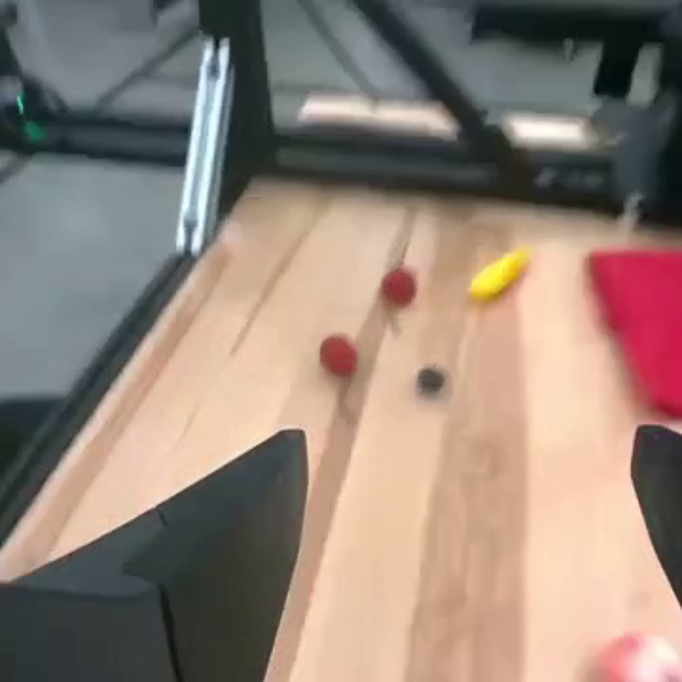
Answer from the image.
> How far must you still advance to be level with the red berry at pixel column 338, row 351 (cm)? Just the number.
23.2
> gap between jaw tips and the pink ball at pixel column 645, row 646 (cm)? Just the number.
17.2
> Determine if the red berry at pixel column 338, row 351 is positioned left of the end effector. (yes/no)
yes
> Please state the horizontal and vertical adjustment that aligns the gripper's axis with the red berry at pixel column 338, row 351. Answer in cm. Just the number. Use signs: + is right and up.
[-5.4, -7.2]
